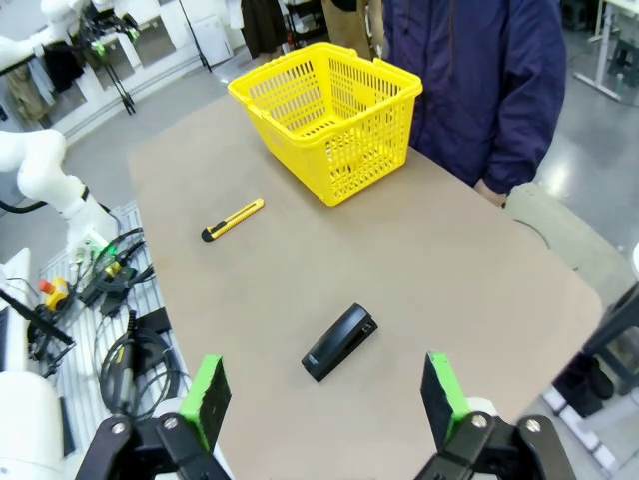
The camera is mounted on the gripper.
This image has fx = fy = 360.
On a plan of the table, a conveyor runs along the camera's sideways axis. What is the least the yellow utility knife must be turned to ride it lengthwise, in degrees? Approx. 33 deg
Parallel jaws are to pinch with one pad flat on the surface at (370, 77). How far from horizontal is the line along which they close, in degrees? Approx. 3 deg
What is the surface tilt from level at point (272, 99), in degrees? Approx. 84 deg
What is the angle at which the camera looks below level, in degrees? Approx. 49 deg
